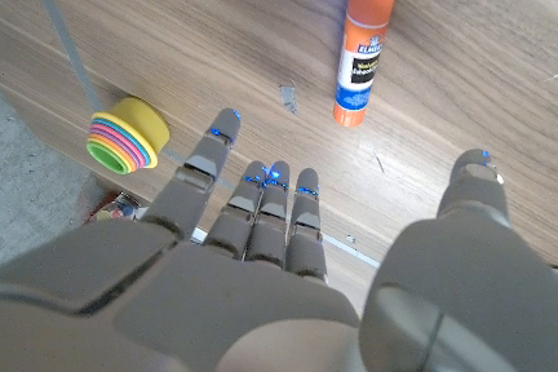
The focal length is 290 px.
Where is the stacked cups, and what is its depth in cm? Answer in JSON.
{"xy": [127, 136], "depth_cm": 33.7}
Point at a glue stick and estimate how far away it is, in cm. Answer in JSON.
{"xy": [362, 40], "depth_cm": 17.9}
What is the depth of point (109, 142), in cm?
33.2
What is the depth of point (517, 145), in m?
0.222
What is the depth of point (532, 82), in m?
0.186
